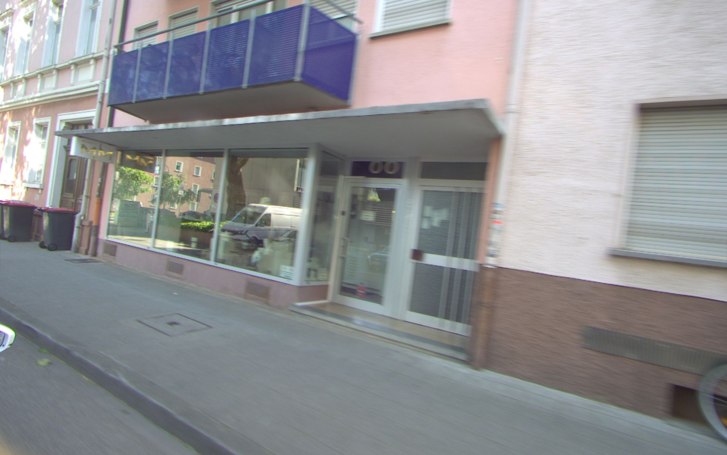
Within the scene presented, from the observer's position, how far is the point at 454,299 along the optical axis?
212 inches

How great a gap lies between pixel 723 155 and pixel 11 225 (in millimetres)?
14764

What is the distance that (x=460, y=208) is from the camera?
534 centimetres

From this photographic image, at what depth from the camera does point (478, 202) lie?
5166 mm

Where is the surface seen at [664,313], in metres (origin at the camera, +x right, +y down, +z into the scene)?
(2.79, 0.68, 3.48)

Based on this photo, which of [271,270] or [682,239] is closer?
[682,239]

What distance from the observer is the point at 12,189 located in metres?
12.6

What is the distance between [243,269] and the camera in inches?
256

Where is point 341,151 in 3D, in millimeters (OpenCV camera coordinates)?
(-387, -1358, 6123)

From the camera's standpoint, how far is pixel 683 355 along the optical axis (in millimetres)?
3400

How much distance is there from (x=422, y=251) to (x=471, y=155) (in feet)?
4.96

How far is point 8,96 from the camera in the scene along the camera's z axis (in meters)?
13.4

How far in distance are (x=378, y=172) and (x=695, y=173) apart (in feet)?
12.9

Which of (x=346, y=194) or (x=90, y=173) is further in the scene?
(x=90, y=173)

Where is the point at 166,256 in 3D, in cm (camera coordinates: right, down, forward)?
(-410, 37, 769)

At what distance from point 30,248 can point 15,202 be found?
2.73m

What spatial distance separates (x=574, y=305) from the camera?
12.7ft

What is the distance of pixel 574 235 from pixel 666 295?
930mm

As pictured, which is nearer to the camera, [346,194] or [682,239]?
[682,239]

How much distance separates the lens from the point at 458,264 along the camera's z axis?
534 centimetres

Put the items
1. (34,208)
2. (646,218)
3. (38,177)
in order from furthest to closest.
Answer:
(38,177)
(34,208)
(646,218)

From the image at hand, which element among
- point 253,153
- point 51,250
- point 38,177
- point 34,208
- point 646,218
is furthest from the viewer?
point 38,177

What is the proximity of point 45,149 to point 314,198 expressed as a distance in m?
10.6
